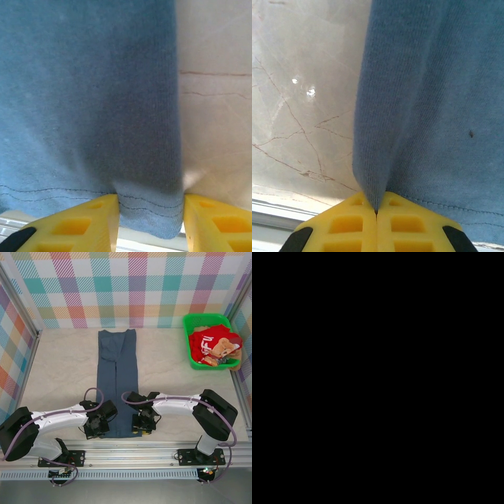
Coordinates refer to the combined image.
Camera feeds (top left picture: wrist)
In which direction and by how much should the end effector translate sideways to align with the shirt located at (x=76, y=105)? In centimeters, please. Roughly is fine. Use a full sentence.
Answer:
The side-to-side move that centers the gripper on the shirt located at (x=76, y=105) is 3cm to the left.
